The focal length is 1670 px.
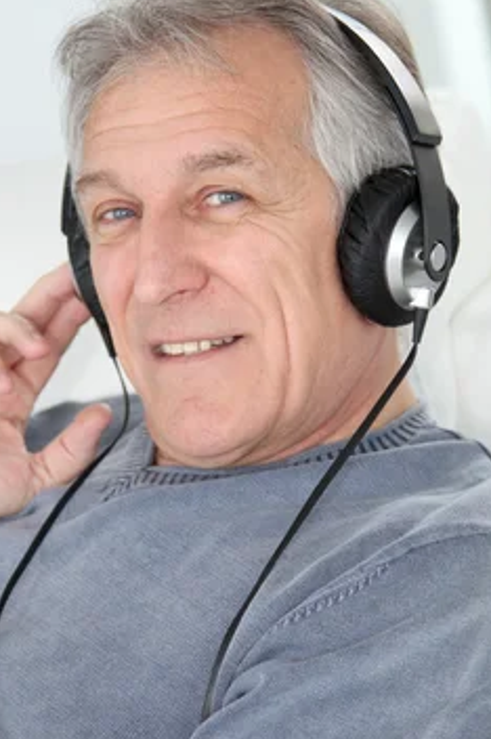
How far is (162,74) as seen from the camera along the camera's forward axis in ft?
4.43

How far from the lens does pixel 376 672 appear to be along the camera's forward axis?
104 centimetres

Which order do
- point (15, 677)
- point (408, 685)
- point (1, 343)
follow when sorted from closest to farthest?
point (408, 685), point (15, 677), point (1, 343)

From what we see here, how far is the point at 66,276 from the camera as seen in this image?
1.59 meters

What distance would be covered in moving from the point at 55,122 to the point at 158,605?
366 cm

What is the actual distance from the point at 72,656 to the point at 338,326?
1.12 ft

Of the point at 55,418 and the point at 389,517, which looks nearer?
the point at 389,517

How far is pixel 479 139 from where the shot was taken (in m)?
1.81

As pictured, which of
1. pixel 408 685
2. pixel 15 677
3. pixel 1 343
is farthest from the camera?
pixel 1 343

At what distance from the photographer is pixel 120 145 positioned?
4.48ft

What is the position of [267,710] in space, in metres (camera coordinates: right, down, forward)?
(0.01, 0.22, 1.05)

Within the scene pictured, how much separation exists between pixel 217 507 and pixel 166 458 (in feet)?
0.54

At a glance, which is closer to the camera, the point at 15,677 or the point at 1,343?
the point at 15,677

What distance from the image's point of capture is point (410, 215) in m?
1.27

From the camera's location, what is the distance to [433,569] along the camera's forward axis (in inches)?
43.3

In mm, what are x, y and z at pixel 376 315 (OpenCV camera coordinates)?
(102, -41, 1306)

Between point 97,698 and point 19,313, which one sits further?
point 19,313

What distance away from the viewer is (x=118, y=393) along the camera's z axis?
1.73 m

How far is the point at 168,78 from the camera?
135 centimetres

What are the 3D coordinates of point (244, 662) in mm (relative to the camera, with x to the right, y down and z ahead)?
(-1, 201, 1134)

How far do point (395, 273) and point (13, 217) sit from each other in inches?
25.4

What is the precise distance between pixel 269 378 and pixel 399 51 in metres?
0.29

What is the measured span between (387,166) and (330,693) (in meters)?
0.47
